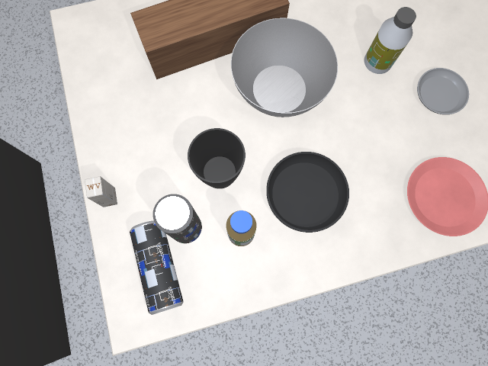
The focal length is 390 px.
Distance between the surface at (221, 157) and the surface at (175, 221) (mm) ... 190
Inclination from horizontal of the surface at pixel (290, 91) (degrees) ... 0
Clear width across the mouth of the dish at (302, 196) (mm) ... 128
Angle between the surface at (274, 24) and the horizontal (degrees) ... 78
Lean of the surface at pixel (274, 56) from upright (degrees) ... 33
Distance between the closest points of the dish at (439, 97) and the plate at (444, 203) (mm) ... 78
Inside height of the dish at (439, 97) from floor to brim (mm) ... 11
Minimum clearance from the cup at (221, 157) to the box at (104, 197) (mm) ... 136
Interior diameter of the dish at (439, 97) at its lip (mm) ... 87
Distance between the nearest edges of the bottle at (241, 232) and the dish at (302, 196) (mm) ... 37
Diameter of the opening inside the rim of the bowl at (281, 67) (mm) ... 169
